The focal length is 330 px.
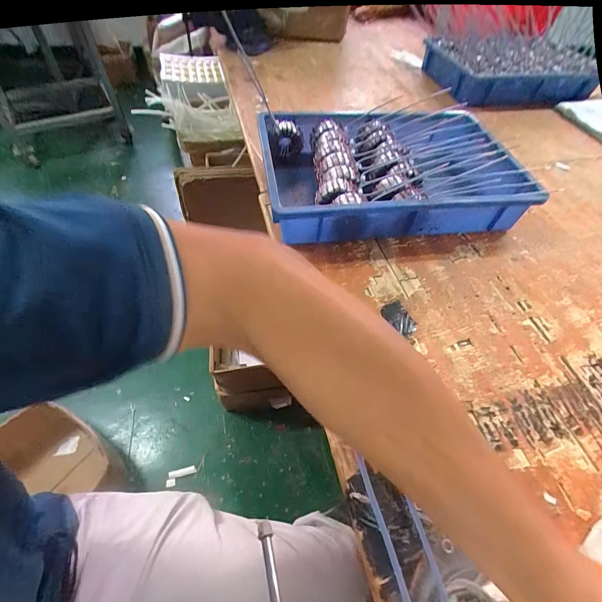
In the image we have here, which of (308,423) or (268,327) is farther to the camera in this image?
(308,423)

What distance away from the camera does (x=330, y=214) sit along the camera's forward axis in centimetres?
46.1

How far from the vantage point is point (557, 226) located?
0.61m

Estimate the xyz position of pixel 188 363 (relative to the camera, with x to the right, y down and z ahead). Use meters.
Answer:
(-0.392, 0.219, 1.152)

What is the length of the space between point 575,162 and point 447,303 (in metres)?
0.62

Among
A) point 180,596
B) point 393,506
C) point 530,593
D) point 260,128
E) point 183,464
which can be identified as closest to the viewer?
point 530,593

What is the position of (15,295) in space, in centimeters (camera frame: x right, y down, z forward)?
(-11.2, -0.2, 13.0)

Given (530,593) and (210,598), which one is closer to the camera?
(530,593)

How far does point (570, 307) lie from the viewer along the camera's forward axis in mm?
496

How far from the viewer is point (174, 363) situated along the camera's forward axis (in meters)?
1.15

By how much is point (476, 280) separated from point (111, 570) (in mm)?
609

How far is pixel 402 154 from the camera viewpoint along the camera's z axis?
1.951 ft

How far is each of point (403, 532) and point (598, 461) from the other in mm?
243

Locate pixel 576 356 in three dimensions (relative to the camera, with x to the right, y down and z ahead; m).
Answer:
(0.373, 0.075, 0.447)

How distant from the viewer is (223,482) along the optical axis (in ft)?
3.42

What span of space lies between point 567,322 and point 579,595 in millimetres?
438

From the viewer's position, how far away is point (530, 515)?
0.504ft

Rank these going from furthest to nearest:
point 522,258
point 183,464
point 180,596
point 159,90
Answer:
point 183,464 → point 159,90 → point 522,258 → point 180,596

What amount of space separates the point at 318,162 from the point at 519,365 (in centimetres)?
45.0

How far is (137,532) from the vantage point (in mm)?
410

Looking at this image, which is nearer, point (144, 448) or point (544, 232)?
point (544, 232)

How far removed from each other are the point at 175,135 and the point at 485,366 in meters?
1.05

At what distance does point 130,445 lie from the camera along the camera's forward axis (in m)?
1.06
